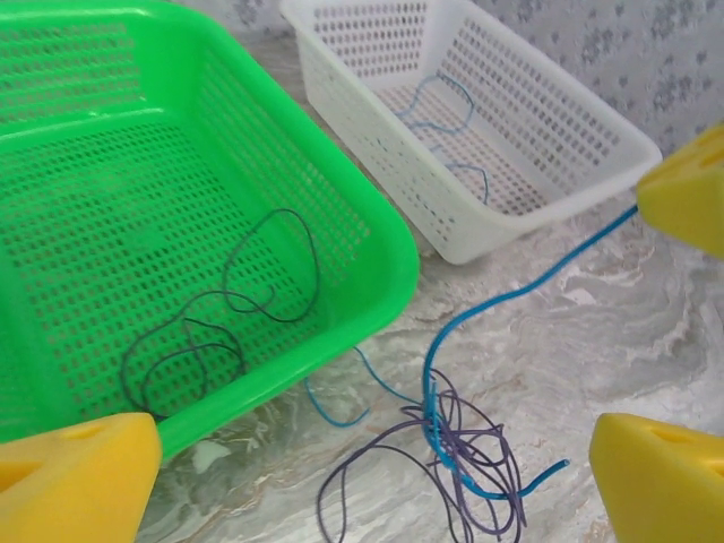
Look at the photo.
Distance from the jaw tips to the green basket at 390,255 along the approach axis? 191 millimetres
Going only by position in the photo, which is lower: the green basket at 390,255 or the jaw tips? the jaw tips
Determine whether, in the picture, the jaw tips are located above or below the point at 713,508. above
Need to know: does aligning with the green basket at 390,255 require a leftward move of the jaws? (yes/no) no
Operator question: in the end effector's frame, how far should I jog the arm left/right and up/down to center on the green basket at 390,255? right: 11 millimetres, down: 40 millimetres
